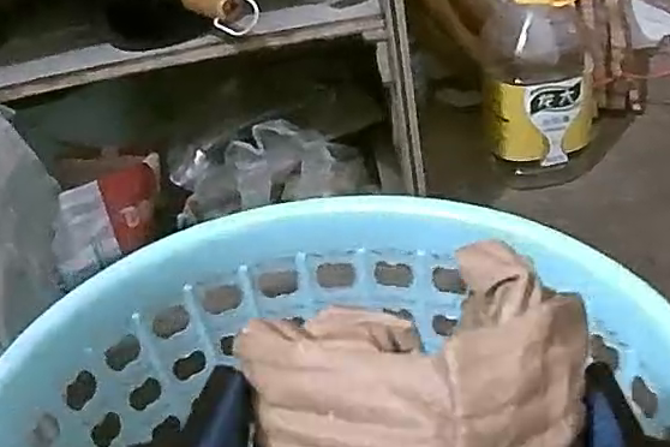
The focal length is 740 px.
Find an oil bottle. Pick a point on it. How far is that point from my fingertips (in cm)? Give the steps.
Where the fingertips would meet: pixel (410, 387), depth ≈ 12.9 cm
Oil bottle: pixel (531, 42), depth ≈ 102.6 cm
Forward = object depth - fingertip depth = 102.6 - 12.9 = 89.7 cm
Right of the fingertips ≈ 17.9 cm
Down from the fingertips ≈ -23.6 cm
Total distance = √(forward² + right² + down²) = √(89.7² + 17.9² + (-23.6)²) = 94.5 cm
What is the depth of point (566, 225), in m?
1.051
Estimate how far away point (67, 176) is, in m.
0.969
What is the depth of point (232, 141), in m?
0.958
